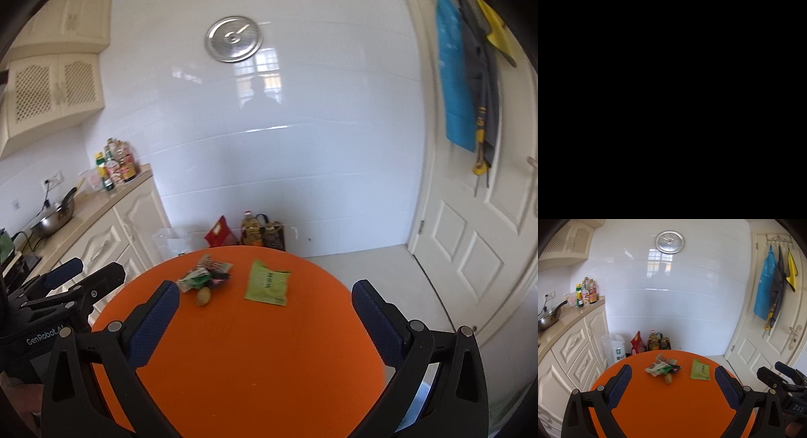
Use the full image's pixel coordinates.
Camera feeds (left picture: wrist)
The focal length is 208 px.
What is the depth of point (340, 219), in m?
1.291
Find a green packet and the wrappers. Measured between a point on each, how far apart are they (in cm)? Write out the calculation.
Green packet: pixel (267, 283), depth ≈ 36.7 cm
Wrappers: pixel (205, 273), depth ≈ 40.3 cm
Difference in the image plane ≈ 12.6 cm
Depth difference = 40.3 - 36.7 = 3.6 cm
Total distance = sqrt(difference in the image plane^2 + depth difference^2) = sqrt(12.6^2 + 3.6^2) = 13.1 cm
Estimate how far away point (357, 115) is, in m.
0.946
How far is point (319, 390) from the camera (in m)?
0.205
